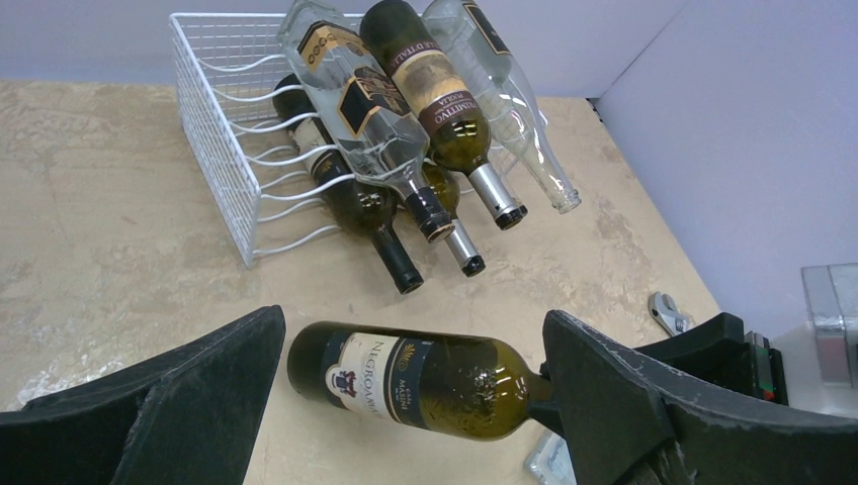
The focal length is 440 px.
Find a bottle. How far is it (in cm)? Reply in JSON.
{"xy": [425, 382], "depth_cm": 30.3}
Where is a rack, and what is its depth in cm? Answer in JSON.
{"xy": [218, 121], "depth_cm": 37.1}
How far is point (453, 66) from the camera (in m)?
0.52
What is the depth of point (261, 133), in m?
0.54
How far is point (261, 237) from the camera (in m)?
0.48
